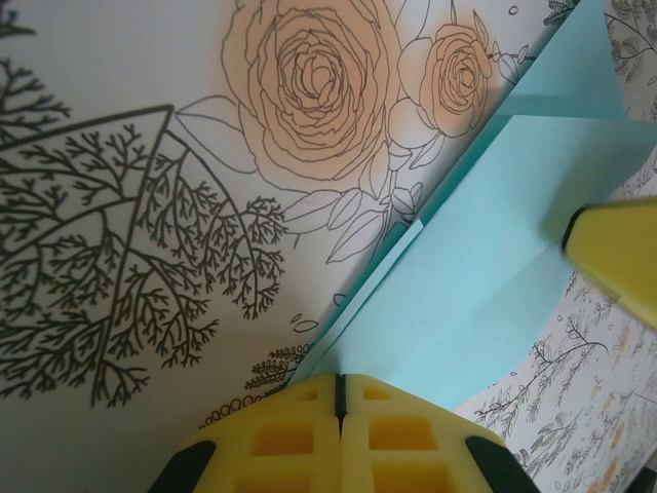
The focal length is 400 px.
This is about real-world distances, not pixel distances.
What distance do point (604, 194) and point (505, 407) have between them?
90 millimetres

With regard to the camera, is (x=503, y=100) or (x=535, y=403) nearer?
(x=503, y=100)

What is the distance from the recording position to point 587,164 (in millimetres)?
128

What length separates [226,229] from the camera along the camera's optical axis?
7.0 cm

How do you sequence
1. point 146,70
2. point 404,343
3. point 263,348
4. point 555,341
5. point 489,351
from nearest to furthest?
1. point 146,70
2. point 263,348
3. point 404,343
4. point 489,351
5. point 555,341

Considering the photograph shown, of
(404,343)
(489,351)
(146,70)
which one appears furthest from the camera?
(489,351)

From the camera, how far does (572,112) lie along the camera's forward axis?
0.133 m

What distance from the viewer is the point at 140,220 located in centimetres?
6.1

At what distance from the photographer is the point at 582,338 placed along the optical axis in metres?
0.199

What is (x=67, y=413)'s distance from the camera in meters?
0.061

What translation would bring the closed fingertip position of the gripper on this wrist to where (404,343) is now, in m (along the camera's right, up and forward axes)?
(0.018, 0.009, 0.013)

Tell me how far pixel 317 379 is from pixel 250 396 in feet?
0.048

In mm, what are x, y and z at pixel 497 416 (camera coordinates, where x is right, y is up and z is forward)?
(66, -67, 158)

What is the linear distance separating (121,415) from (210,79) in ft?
0.186

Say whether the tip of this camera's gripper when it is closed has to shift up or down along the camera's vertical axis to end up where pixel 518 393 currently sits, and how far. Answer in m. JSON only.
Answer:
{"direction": "down", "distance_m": 0.027}

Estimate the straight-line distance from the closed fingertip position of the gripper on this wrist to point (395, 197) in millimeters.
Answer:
48

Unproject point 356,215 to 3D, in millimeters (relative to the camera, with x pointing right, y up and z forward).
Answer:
(5, 7, 87)

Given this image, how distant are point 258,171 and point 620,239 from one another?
3.60 inches

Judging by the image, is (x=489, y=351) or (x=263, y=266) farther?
(x=489, y=351)

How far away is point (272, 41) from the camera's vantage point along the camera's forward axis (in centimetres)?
6.7

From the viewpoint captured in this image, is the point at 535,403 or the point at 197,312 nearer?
the point at 197,312

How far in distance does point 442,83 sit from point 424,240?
0.038 m

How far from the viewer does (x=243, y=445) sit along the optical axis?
0.063m

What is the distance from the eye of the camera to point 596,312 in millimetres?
204

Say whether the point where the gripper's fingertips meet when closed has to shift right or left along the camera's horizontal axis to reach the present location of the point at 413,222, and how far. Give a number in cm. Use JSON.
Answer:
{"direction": "right", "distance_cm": 1.8}

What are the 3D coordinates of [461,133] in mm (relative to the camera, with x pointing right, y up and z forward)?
(33, 30, 103)

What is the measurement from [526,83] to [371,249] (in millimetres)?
70
